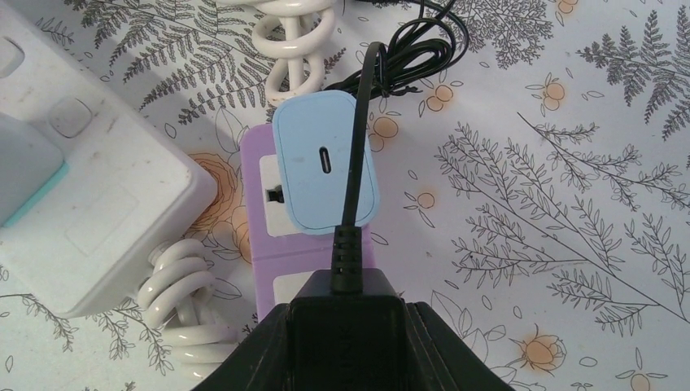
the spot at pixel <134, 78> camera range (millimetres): 182
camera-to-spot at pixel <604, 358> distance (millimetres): 165
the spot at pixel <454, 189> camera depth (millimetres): 177
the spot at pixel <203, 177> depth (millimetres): 152
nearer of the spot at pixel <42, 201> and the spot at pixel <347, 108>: spot at pixel <347, 108>
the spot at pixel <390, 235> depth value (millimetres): 172
